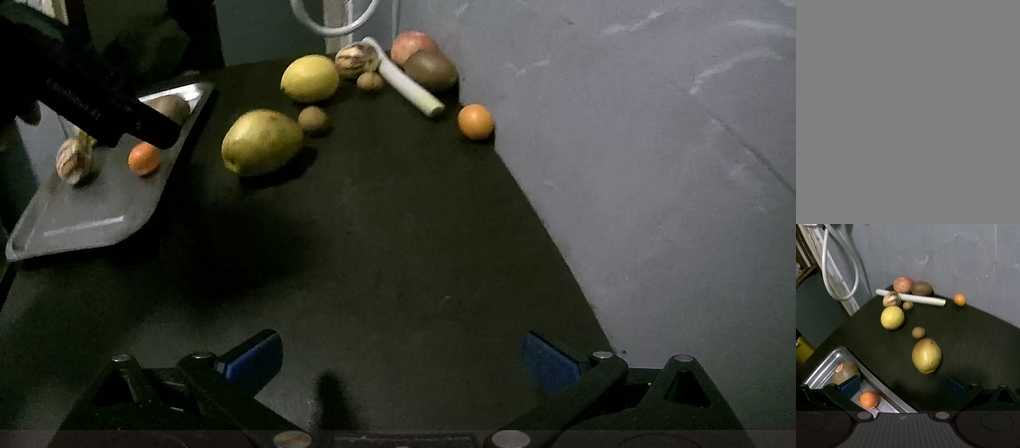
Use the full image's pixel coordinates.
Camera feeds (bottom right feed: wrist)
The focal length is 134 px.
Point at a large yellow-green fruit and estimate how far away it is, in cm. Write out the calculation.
Pixel: (926, 355)
Endpoints: (915, 344), (938, 367)
Size in the image = sqrt((938 - 915)^2 + (367 - 344)^2) = 33 px
True size: about 5.6 cm
Distance from the camera = focal length * true size / size in the image = 134 * 5.6 / 33 = 22.7 cm
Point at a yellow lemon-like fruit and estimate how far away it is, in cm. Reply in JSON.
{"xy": [892, 317], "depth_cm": 30.2}
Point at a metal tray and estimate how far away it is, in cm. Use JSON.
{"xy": [873, 381], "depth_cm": 25.1}
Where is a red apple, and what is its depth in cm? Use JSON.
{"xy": [903, 284], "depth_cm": 38.9}
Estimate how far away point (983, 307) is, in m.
0.305
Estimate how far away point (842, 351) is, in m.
0.320
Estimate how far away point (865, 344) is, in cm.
33.3
